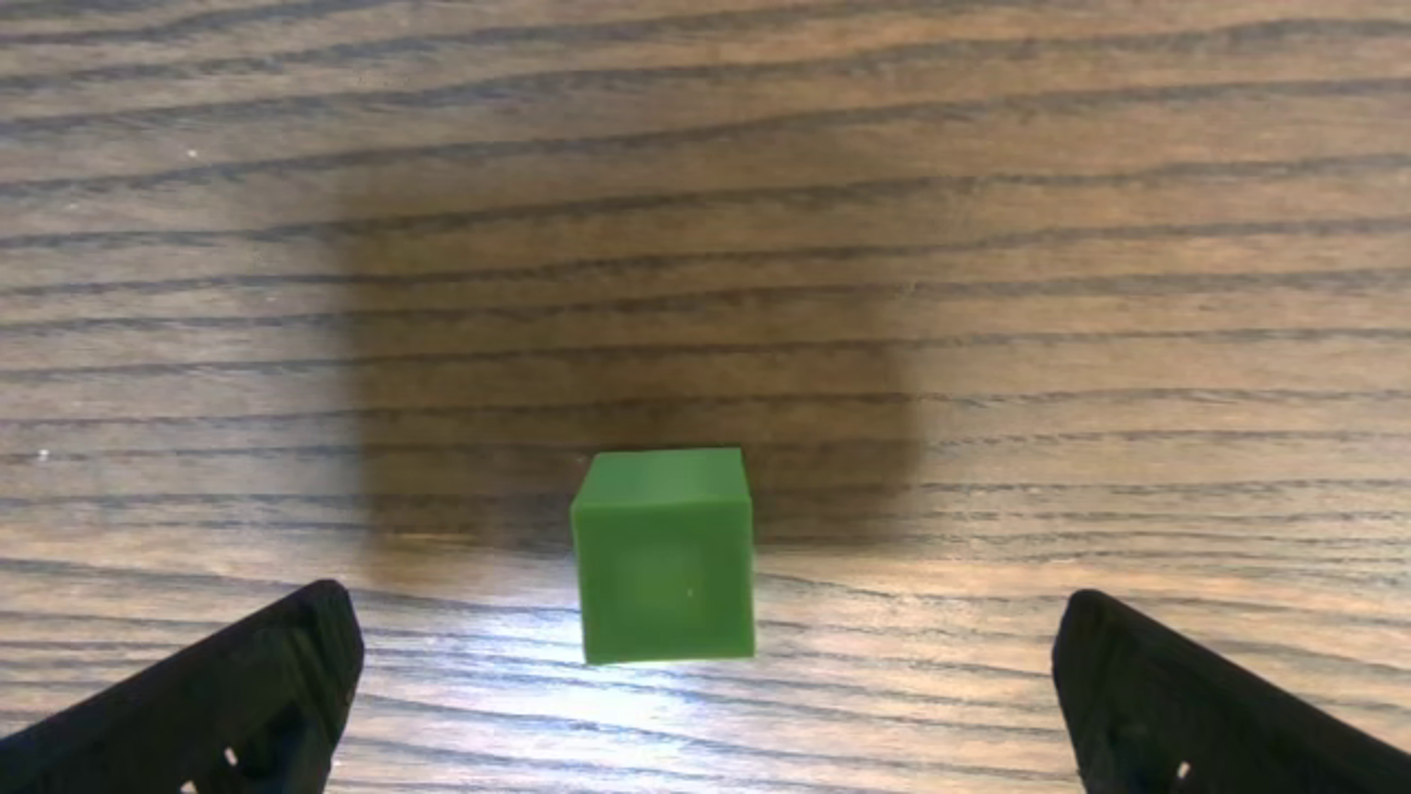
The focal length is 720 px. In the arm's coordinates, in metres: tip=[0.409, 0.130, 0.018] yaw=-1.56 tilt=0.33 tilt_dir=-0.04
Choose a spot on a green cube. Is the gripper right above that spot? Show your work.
Green cube: at (662, 552)
Going straight down, the gripper lands at: (704, 602)
Gap right in the picture: about -0.006 m
Gap up in the picture: about 0.008 m
Picture right, in the arm's axes = (cos(yaw), sin(yaw)) = (cos(-1.56), sin(-1.56)) = (0.011, -1.000)
Picture up, in the arm's axes = (-sin(yaw), cos(yaw)) = (1.000, 0.011)
Move = gap right * picture right + gap up * picture up = -0.006 * (0.011, -1.000) + 0.008 * (1.000, 0.011) = (0.008, 0.006) m
New position = tip + move = (0.409, 0.130) + (0.008, 0.006) = (0.417, 0.136) m
Distance to move = sqrt(0.008^2 + 0.006^2) = 0.010 m
Lined up (within 0.02 m)? 0.010 < 0.02, so yes
